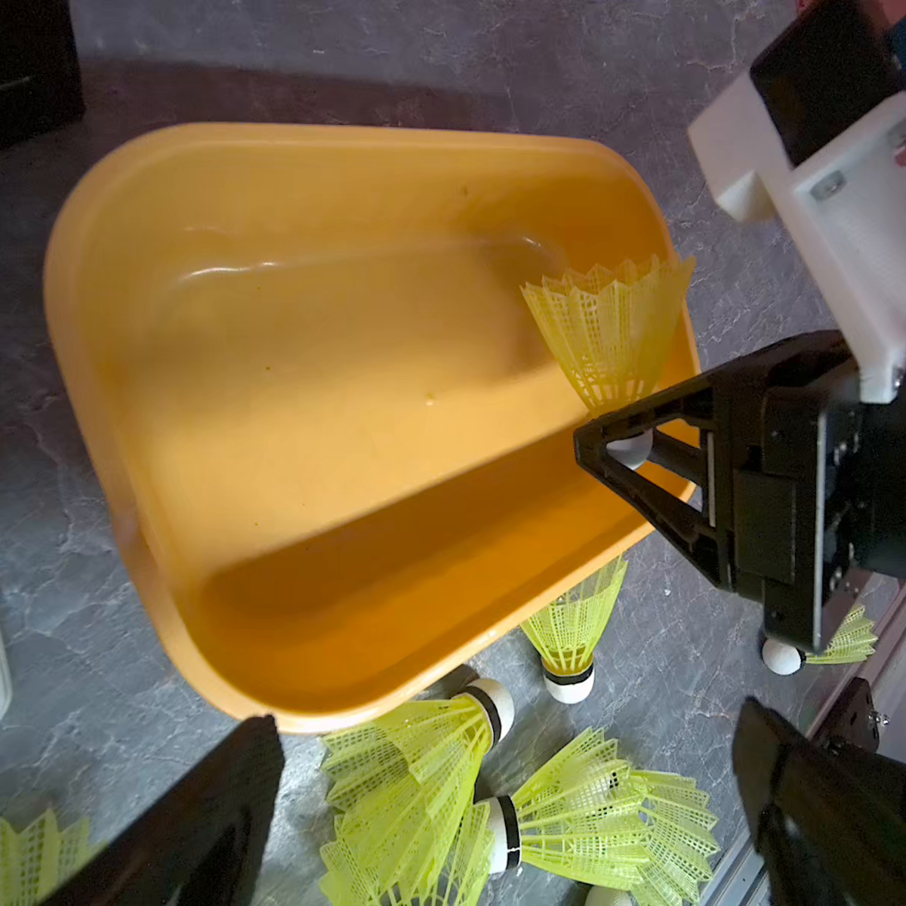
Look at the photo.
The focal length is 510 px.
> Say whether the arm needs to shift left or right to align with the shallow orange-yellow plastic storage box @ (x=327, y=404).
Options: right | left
left
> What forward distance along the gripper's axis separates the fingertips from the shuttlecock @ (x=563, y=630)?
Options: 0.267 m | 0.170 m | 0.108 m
0.108 m
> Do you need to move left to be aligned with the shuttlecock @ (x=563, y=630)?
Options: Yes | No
No
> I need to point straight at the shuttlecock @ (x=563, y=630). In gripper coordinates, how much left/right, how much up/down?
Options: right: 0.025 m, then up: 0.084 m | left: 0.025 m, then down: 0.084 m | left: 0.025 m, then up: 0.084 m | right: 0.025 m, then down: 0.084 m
right: 0.025 m, then down: 0.084 m
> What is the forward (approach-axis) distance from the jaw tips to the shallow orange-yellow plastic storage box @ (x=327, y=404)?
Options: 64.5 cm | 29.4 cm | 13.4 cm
13.4 cm
